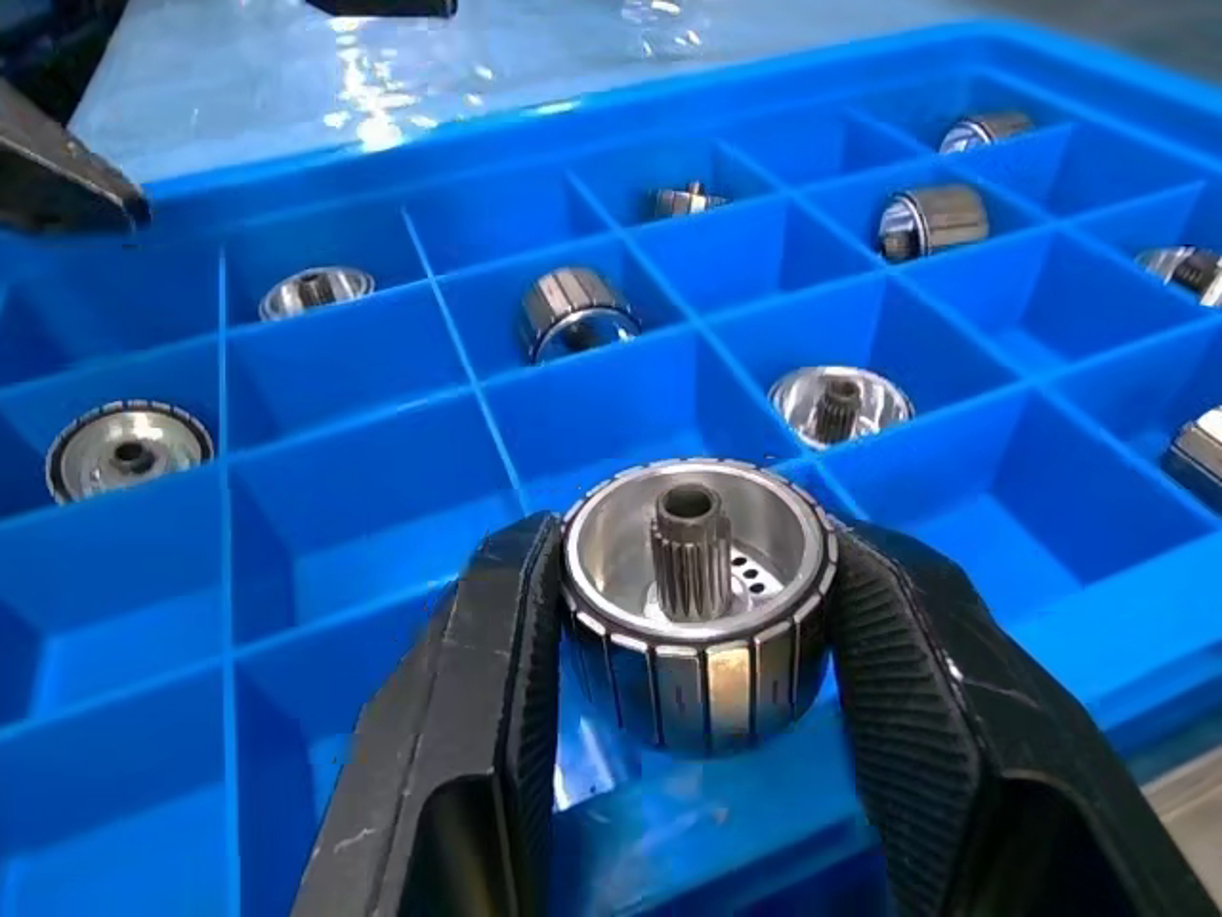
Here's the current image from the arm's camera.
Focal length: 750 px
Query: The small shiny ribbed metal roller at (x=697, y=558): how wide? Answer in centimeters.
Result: 2.8 cm.
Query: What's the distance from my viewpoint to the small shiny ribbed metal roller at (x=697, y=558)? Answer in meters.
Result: 0.084 m.
